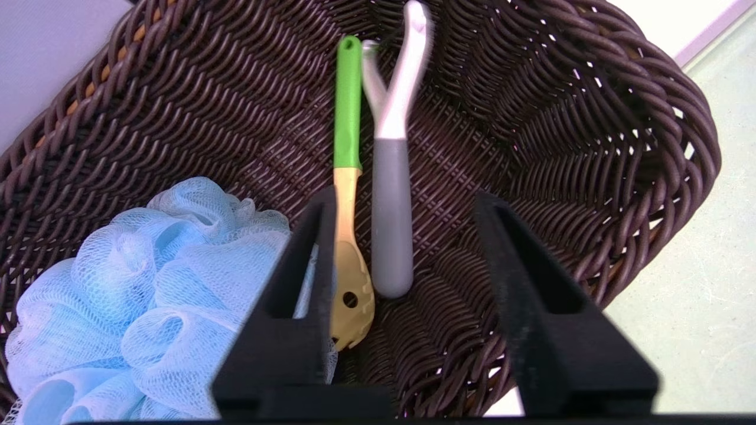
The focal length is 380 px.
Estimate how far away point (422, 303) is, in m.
0.196
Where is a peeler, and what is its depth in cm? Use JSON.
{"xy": [394, 242], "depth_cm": 18.6}
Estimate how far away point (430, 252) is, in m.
0.222
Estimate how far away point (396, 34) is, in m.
0.211
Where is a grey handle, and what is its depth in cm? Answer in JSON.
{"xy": [392, 202], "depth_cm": 18.8}
